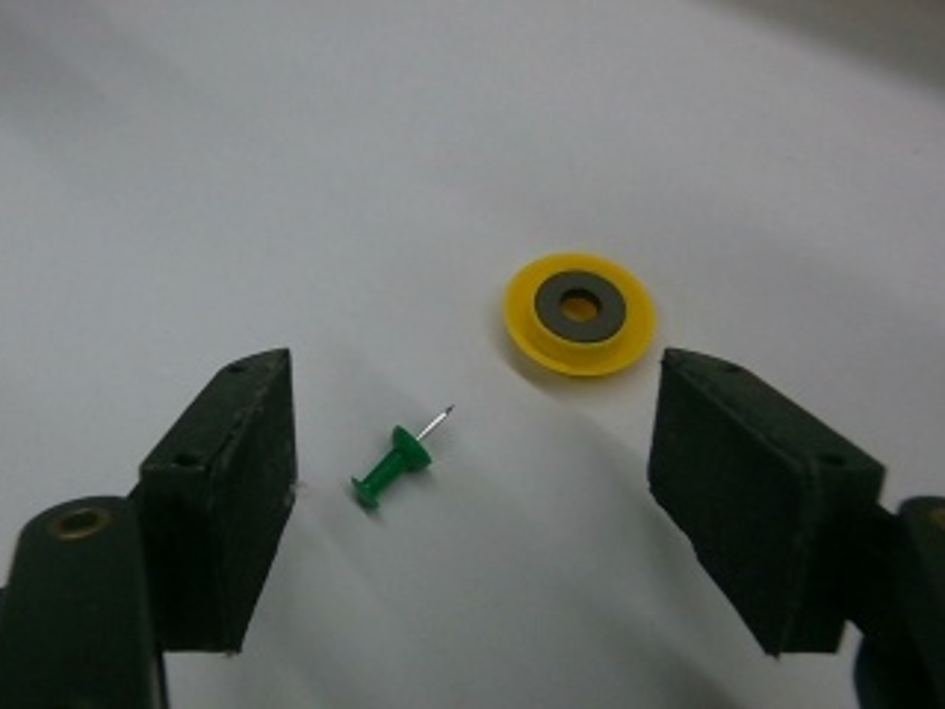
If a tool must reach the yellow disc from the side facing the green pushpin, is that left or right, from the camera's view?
Left
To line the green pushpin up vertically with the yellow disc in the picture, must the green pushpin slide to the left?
No
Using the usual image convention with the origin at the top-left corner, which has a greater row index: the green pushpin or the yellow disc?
The green pushpin
